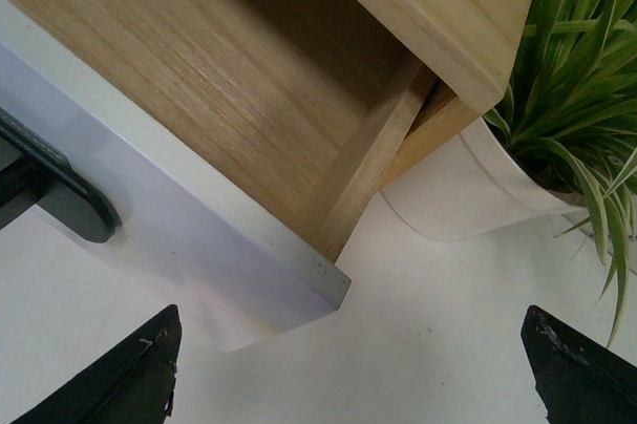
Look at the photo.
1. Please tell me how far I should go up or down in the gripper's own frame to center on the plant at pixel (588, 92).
Go 0.7 centimetres up.
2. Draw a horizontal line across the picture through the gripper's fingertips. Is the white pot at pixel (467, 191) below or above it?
The white pot at pixel (467, 191) appears above the gripper's fingertips in the picture.
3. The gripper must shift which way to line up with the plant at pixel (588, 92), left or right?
Right, judging by the image.
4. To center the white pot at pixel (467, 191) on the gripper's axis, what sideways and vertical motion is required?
Move the gripper 11.2 centimetres to the right and 7.0 centimetres down.
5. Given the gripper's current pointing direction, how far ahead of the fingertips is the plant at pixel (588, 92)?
Looks like 20.6 centimetres.
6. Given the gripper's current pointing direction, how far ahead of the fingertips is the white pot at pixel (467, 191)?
Approx. 21.5 centimetres.
